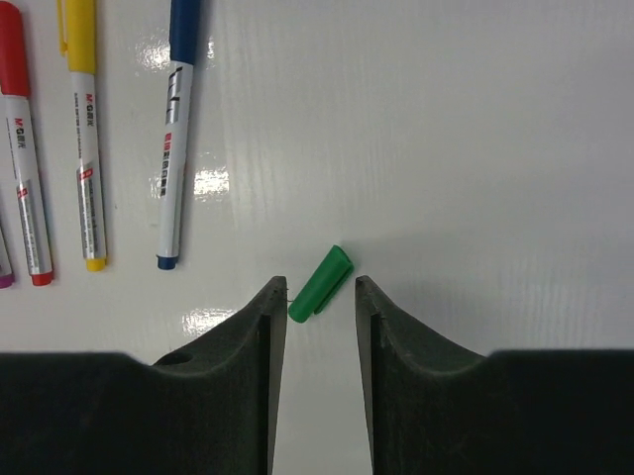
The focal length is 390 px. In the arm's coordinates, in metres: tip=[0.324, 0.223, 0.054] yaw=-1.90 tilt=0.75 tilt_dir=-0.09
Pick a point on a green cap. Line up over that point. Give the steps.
Green cap: pixel (335, 267)
Going straight down, the gripper lands at: (335, 266)
Error right in the picture ≈ 0.000 m
Error up in the picture ≈ 0.000 m
Picture right, in the arm's axes = (cos(yaw), sin(yaw)) = (cos(-1.90), sin(-1.90)) = (-0.323, -0.946)
Picture up, in the arm's axes = (-sin(yaw), cos(yaw)) = (0.946, -0.323)
Move = error right × picture right + error up × picture up = 0.000 × (-0.323, -0.946) + 0.000 × (0.946, -0.323) = (0.000, 0.000) m
Target = tip + move = (0.324, 0.223) + (0.000, 0.000) = (0.324, 0.223) m
Distance to move = √(0.000² + 0.000²) = 0.000 m
Lined up to begin with (within 0.02 m)? 0.000 < 0.02, so yes
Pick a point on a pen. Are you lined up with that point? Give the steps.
Pen: pixel (176, 109)
Going straight down, the gripper lands at: (335, 266)
Error right in the picture ≈ -0.073 m
Error up in the picture ≈ 0.072 m
Picture right, in the arm's axes = (cos(yaw), sin(yaw)) = (cos(-1.90), sin(-1.90)) = (-0.323, -0.946)
Picture up, in the arm's axes = (-sin(yaw), cos(yaw)) = (0.946, -0.323)
Move = error right × picture right + error up × picture up = -0.073 × (-0.323, -0.946) + 0.072 × (0.946, -0.323) = (0.092, 0.046) m
Target = tip + move = (0.324, 0.223) + (0.092, 0.046) = (0.416, 0.269) m
Distance to move = √(0.092² + 0.046²) = 0.103 m
Lined up (within 0.02 m)? 0.103 ≥ 0.02, so no
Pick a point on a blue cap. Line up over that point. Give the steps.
Blue cap: pixel (181, 37)
Going straight down, the gripper lands at: (335, 266)
Error right in the picture ≈ -0.068 m
Error up in the picture ≈ 0.103 m
Picture right, in the arm's axes = (cos(yaw), sin(yaw)) = (cos(-1.90), sin(-1.90)) = (-0.323, -0.946)
Picture up, in the arm's axes = (-sin(yaw), cos(yaw)) = (0.946, -0.323)
Move = error right × picture right + error up × picture up = -0.068 × (-0.323, -0.946) + 0.103 × (0.946, -0.323) = (0.119, 0.031) m
Target = tip + move = (0.324, 0.223) + (0.119, 0.031) = (0.443, 0.254) m
Distance to move = √(0.119² + 0.031²) = 0.123 m
Lined up to begin with (within 0.02 m)? 0.123 ≥ 0.02, so no
